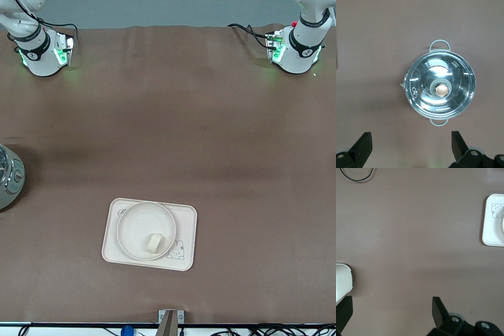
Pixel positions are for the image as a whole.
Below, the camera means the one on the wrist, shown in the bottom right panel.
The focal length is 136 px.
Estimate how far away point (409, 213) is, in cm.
59.1
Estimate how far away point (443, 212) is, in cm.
59.1
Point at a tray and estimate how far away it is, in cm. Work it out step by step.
Pixel: (494, 234)
Edges: (497, 194), (497, 246)
Apparent span = 246 - 194 = 52 px
Real span ~ 22.6 cm
Depth = focal length * real span / apparent span = 136 * 22.6 / 52 = 59.1 cm
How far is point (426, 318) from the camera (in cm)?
62.5
